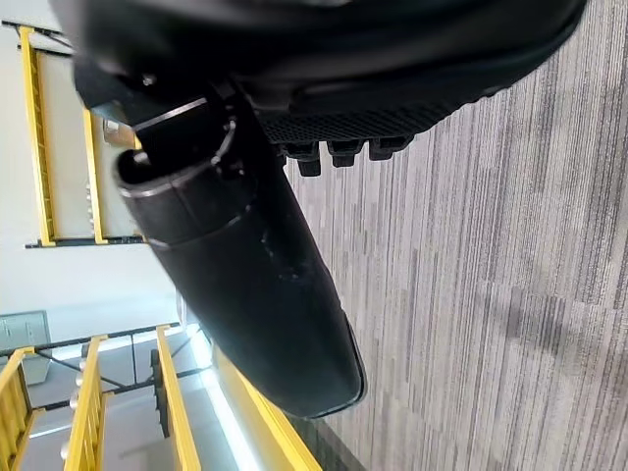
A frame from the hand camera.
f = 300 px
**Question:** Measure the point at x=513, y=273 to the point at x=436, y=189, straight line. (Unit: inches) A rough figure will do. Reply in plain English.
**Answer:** Measured in 3D, the distance from the point at x=513, y=273 to the point at x=436, y=189 is 10 in.

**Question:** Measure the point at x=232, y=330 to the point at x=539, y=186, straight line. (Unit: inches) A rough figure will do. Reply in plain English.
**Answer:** Measured in 3D, the distance from the point at x=232, y=330 to the point at x=539, y=186 is 26 in.

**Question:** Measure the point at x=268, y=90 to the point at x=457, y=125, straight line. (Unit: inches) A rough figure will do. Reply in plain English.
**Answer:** Measured in 3D, the distance from the point at x=268, y=90 to the point at x=457, y=125 is 30 in.

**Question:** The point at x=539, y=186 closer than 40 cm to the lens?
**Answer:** no

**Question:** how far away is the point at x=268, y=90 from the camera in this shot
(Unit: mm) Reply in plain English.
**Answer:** The point at x=268, y=90 lies at roughly 60 mm from the camera.

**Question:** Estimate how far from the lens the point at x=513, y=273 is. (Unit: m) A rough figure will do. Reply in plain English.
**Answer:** From where the picture was taken, the point at x=513, y=273 is about 0.59 m away.

